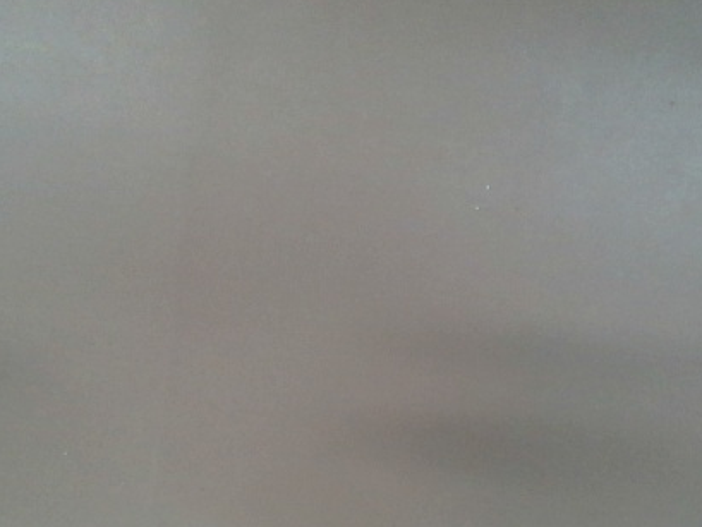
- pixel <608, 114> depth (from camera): 57.4 cm
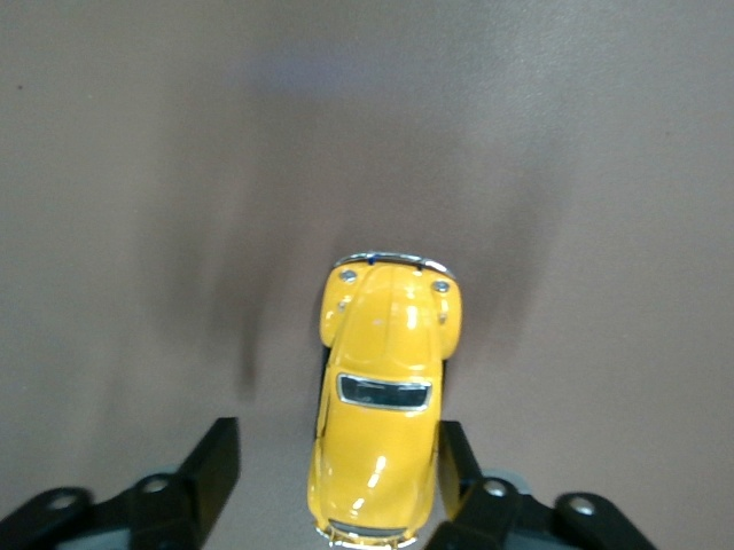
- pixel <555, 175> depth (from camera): 15.7 cm
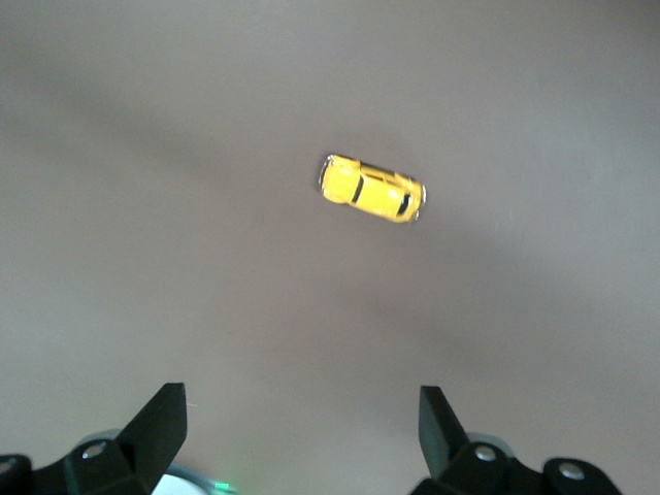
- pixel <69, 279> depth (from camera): 50.4 cm
